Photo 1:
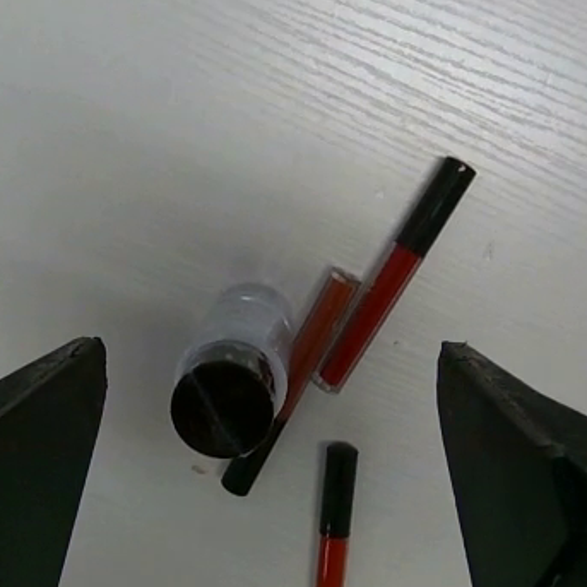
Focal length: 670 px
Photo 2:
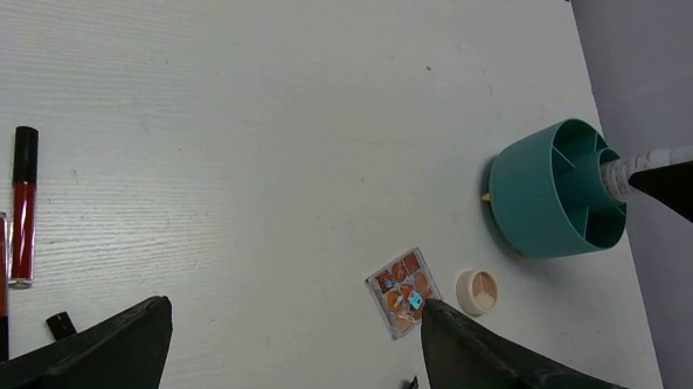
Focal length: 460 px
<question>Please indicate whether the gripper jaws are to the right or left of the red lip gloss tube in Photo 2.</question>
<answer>Right</answer>
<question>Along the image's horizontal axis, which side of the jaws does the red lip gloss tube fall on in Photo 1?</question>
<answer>Right</answer>
